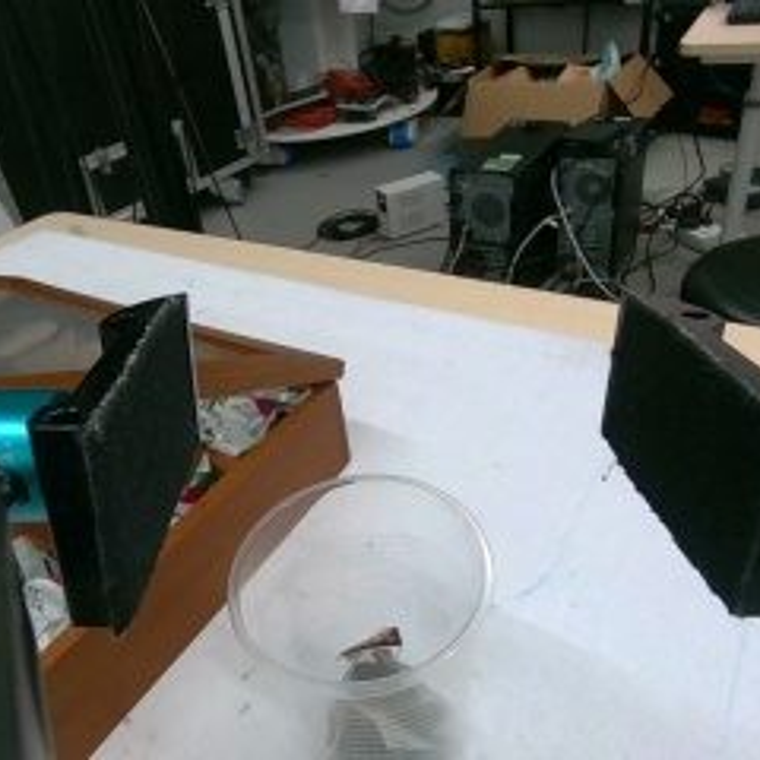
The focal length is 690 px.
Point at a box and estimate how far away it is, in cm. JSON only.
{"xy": [536, 87], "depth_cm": 235.0}
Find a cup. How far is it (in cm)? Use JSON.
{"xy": [359, 584], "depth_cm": 22.2}
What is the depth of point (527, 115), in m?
2.411
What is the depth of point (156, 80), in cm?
205.1
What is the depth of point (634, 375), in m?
0.101
